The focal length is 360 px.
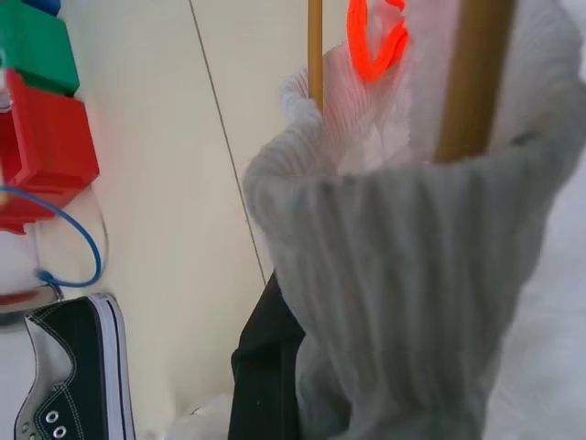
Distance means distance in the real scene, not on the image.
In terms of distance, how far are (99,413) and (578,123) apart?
16.80 inches

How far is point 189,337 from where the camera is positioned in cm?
31.5

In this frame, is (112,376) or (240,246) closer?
(240,246)

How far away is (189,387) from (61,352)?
0.487 feet

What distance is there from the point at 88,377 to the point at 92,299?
0.077 m

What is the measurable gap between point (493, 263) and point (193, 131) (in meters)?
0.282

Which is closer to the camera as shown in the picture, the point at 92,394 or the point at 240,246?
the point at 240,246

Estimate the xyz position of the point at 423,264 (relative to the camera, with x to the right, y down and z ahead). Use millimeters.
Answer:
(25, 8, 69)

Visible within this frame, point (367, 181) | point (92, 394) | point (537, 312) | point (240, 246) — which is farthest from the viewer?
point (92, 394)

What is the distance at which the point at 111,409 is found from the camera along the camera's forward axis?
1.151 ft

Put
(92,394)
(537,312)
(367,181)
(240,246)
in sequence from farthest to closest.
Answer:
(92,394) > (240,246) > (537,312) > (367,181)

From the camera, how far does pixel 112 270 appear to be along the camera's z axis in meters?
0.393

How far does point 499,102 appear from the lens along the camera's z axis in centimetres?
9.4

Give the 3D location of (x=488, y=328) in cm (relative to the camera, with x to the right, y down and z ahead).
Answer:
(4.0, 2.2, 7.2)

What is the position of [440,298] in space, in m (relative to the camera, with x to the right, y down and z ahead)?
(0.029, 0.015, 0.069)

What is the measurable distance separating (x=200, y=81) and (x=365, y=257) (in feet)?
0.923

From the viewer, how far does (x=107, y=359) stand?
35.5 cm

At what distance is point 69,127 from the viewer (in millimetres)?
399

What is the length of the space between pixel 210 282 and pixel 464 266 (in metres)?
0.252

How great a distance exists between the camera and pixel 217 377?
29.4cm

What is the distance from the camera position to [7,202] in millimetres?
381

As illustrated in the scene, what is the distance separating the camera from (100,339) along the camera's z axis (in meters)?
0.356

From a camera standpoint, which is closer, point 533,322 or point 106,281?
point 533,322
